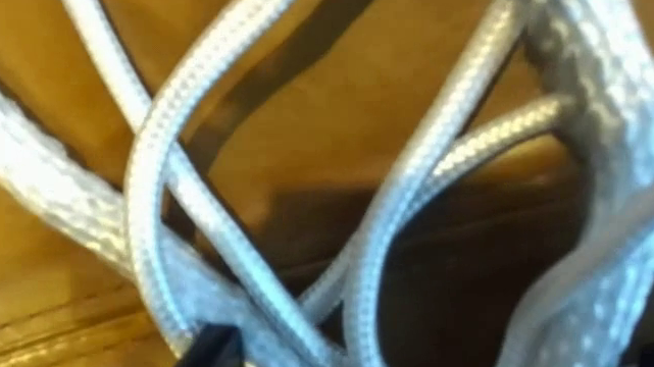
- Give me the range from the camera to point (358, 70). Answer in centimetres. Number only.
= 14.4
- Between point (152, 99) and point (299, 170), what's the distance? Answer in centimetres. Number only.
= 3.1
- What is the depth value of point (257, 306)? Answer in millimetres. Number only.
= 148
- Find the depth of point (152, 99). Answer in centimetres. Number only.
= 14.3
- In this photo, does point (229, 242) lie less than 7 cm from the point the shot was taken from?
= no
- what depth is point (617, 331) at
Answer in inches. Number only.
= 5.3
